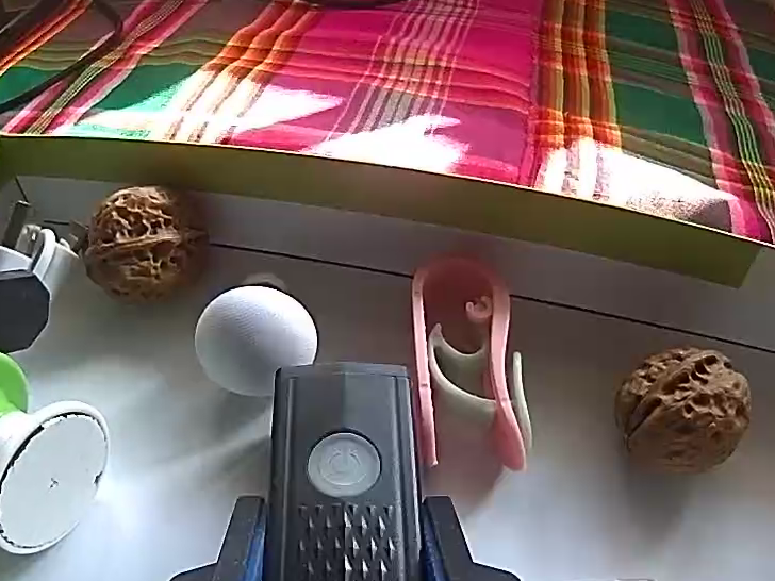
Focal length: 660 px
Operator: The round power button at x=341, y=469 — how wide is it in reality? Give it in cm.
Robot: about 1.3 centimetres
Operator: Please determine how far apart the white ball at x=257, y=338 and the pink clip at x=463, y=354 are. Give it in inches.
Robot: about 1.7 inches
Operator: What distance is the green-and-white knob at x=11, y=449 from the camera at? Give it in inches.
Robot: about 4.3 inches
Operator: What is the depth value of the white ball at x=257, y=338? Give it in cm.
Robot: about 13.4 centimetres
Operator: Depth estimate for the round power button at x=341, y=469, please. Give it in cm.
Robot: about 11.3 centimetres
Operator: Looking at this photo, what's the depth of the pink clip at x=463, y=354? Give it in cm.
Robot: about 13.6 centimetres
